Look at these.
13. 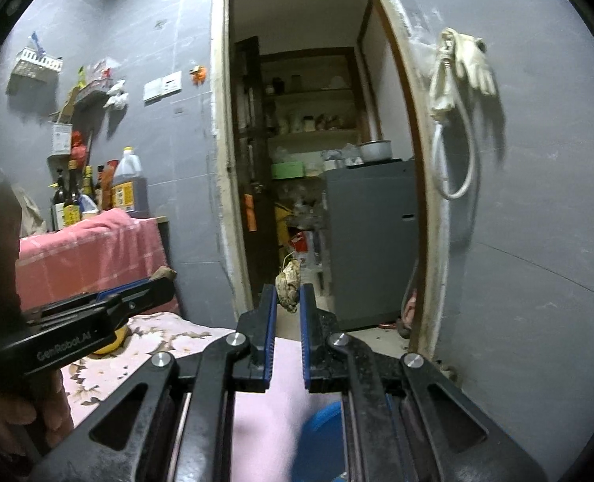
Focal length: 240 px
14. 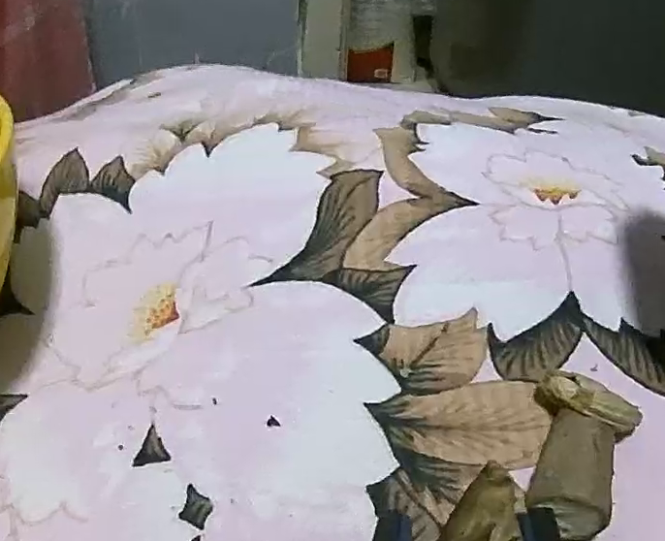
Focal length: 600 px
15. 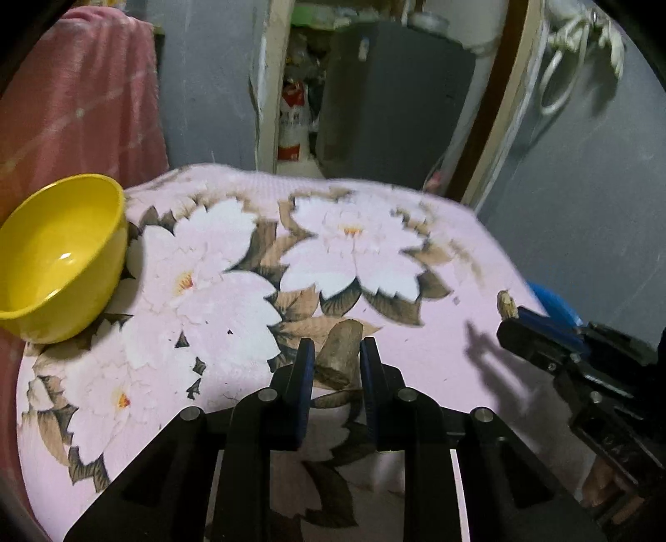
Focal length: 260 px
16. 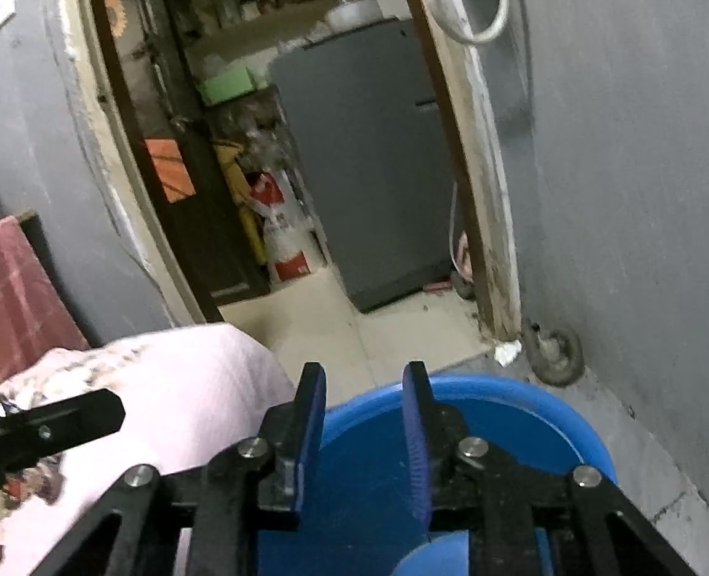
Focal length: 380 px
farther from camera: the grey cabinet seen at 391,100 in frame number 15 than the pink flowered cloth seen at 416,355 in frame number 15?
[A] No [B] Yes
[B] Yes
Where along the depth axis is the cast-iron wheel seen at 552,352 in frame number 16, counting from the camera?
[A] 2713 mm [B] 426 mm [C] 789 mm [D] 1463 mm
[C] 789 mm
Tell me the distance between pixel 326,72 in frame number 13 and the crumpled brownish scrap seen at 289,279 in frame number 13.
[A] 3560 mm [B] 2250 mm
[B] 2250 mm
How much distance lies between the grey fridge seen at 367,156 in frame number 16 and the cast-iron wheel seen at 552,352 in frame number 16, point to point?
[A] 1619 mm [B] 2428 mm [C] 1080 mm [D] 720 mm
[D] 720 mm
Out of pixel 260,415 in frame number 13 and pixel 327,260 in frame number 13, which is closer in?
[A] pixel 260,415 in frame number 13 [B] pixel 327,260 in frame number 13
[A] pixel 260,415 in frame number 13
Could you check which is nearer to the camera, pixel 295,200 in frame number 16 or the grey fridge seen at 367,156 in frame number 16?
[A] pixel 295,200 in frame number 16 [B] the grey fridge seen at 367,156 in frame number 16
[B] the grey fridge seen at 367,156 in frame number 16
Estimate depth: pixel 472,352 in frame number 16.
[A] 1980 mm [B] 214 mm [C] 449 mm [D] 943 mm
[D] 943 mm
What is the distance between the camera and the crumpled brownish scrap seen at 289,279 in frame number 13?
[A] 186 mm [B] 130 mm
[B] 130 mm
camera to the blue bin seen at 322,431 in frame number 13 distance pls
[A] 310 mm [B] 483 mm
[A] 310 mm
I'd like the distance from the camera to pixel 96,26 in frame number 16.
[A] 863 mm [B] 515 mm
[B] 515 mm
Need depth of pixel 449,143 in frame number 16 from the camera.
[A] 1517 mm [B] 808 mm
[B] 808 mm
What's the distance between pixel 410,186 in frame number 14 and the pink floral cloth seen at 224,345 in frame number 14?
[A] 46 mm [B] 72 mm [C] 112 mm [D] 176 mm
[B] 72 mm
